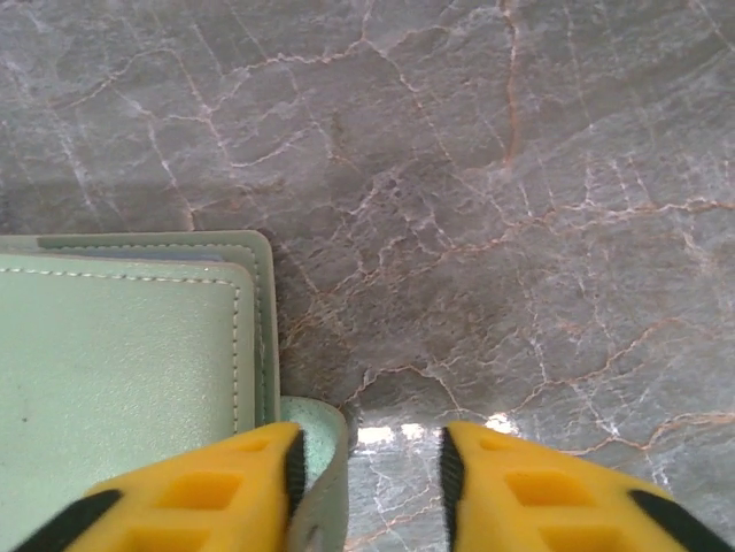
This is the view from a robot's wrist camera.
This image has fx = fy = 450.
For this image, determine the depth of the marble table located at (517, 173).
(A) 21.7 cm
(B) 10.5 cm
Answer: B
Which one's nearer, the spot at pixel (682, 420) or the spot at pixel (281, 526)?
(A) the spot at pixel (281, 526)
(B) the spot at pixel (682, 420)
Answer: A
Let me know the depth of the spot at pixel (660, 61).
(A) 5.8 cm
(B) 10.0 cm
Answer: B
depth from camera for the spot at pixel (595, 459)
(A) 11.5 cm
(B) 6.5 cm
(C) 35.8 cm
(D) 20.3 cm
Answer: A
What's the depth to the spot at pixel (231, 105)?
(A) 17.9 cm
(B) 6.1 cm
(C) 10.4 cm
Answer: C
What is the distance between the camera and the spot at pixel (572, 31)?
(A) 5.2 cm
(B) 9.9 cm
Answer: B
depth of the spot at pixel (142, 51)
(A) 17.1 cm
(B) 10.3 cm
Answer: B
